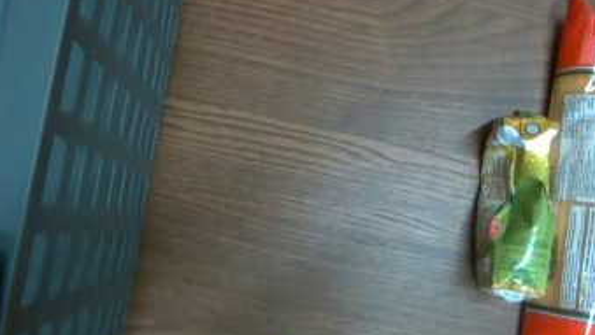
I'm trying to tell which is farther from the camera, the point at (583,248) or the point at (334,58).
The point at (334,58).

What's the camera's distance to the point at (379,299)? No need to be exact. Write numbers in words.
Forty-two centimetres.

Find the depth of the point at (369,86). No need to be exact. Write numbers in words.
Forty-four centimetres.

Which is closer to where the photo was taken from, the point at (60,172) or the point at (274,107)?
The point at (60,172).

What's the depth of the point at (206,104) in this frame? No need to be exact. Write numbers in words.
Forty-five centimetres.

